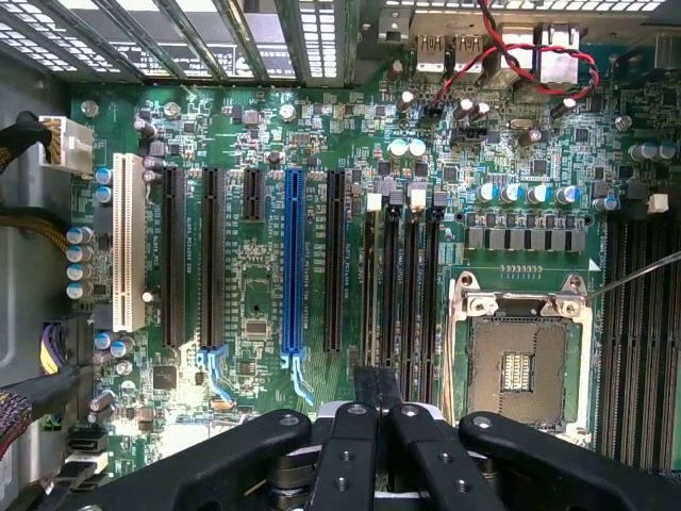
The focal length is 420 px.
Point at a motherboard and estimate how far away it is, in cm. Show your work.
Position in the image: (294, 238)
Endpoints: (74, 282), (610, 250)
Size in pixels = sqrt((610 - 74)**2 + (282 - 250)**2) = 537 px
True size ~ 27.1 cm
Depth = focal length * true size / size in pixels = 420 * 27.1 / 537 = 21.2 cm
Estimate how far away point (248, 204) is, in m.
0.202
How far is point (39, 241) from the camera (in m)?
0.197
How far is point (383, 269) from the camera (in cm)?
21.0
